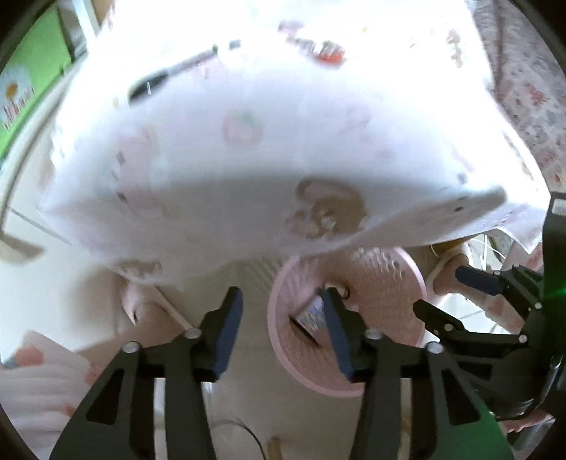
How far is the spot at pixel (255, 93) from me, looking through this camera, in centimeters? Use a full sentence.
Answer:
Measured from the camera, the spot at pixel (255, 93) is 11.4 cm away.
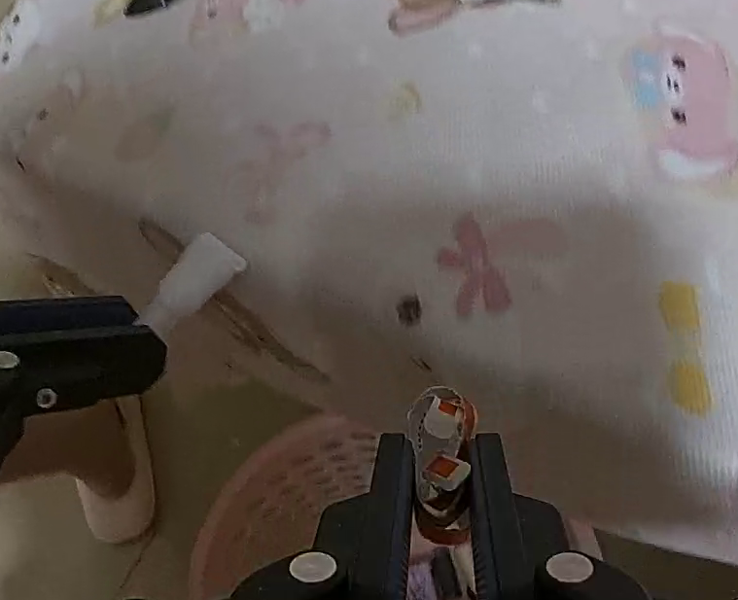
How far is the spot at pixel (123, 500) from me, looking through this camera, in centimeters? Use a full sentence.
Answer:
Measured from the camera, the spot at pixel (123, 500) is 56.5 cm away.
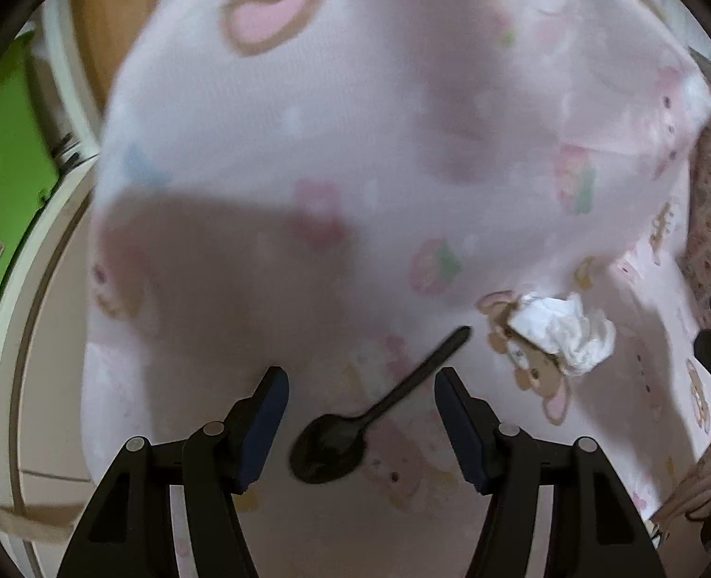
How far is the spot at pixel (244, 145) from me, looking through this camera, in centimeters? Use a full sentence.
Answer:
Measured from the camera, the spot at pixel (244, 145) is 6.6 cm away.
